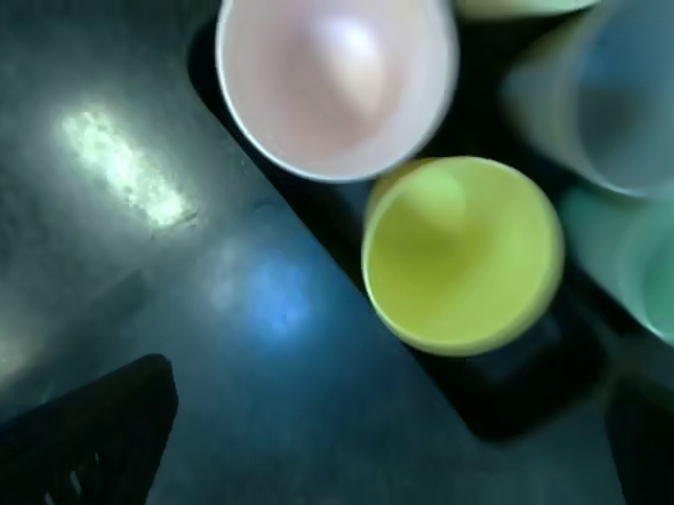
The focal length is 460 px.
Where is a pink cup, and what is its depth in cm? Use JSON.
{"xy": [337, 68], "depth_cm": 22.6}
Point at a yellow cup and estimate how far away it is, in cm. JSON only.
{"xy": [462, 258], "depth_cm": 18.8}
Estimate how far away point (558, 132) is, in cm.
16.7
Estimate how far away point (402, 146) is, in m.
0.158
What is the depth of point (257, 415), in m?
0.281
